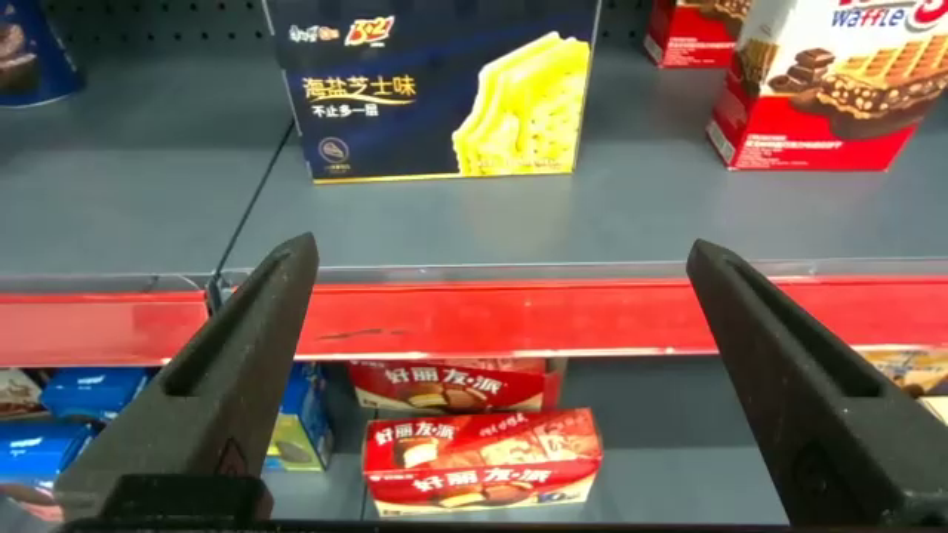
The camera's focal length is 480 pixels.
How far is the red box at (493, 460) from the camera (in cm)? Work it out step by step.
Physical size ≈ 24.2 cm
Edge pixels: (363, 469), (601, 454)
Size in pixels = sqrt((601 - 363)^2 + (469 - 454)^2) = 238 px
Depth = focal length * physical size / size in pixels = 480 * 24.2 / 238 = 48.8 cm
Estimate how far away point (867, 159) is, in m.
0.288
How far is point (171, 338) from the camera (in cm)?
24.5
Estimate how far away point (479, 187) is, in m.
0.293
